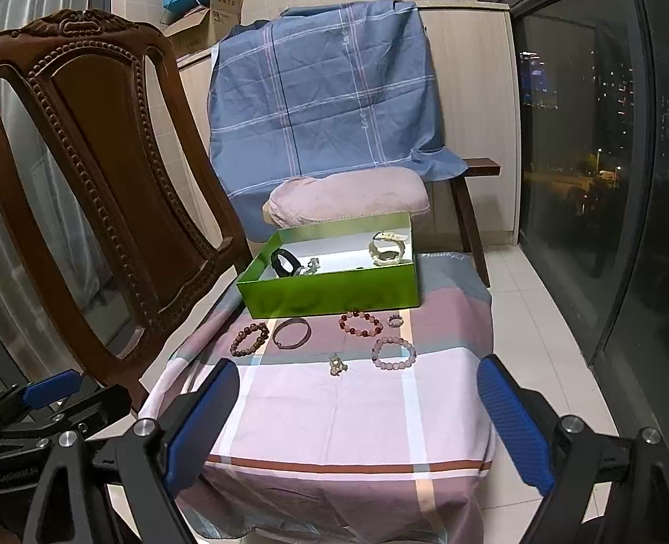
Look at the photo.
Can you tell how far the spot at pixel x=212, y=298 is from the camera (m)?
In this image, the depth of the spot at pixel x=212, y=298 is roughly 0.587 metres.

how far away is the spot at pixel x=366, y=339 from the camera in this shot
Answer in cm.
The spot at pixel x=366, y=339 sits 41.8 centimetres from the camera.

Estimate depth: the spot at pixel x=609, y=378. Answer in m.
Along the camera's viewing axis, the spot at pixel x=609, y=378 is 0.578 metres out.

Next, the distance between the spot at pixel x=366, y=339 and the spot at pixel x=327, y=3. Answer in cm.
Straight-line distance, the spot at pixel x=366, y=339 to the spot at pixel x=327, y=3: 172.8 centimetres.

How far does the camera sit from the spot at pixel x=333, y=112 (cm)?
From the viewpoint of this photo, the spot at pixel x=333, y=112 is 114.4 centimetres away.

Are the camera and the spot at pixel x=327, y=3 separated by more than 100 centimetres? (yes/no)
yes

